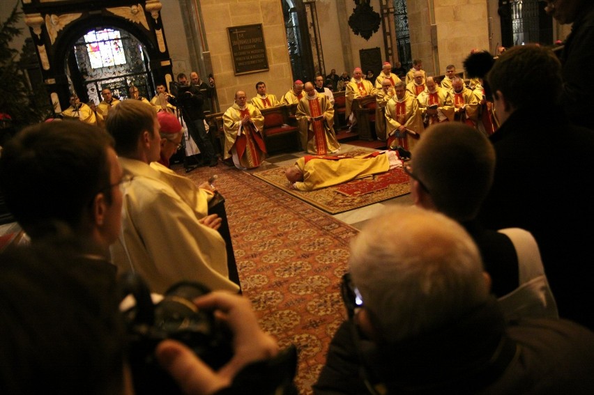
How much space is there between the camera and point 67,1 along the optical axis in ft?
35.1

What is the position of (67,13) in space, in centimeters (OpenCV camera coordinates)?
(-506, -406, 1080)

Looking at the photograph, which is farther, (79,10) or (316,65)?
(316,65)

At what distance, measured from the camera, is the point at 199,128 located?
10.4 metres

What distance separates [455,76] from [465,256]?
33.3ft

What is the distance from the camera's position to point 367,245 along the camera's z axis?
89 cm

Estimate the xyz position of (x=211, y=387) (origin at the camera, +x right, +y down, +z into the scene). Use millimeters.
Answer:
(-128, 285, 734)

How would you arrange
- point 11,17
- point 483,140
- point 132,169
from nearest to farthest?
1. point 483,140
2. point 132,169
3. point 11,17

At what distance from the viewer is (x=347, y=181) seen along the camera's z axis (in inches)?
279

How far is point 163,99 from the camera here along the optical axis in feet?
34.8

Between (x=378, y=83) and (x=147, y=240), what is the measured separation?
37.1 feet

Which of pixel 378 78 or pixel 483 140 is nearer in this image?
pixel 483 140

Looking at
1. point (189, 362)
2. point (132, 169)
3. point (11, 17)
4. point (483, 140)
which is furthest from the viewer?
point (11, 17)

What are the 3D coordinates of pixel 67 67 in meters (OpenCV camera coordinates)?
(-6.12, -3.47, 13.05)

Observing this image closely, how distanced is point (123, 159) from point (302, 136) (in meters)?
8.63

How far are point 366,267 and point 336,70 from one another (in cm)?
1718

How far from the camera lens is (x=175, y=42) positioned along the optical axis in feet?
49.2

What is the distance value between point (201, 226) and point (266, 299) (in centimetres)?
171

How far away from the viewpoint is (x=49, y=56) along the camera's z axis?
10688mm

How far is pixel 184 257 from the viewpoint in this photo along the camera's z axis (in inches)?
83.7

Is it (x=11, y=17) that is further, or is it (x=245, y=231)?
(x=245, y=231)

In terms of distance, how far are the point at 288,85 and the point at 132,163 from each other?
34.7 ft

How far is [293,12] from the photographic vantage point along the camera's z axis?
1628 cm
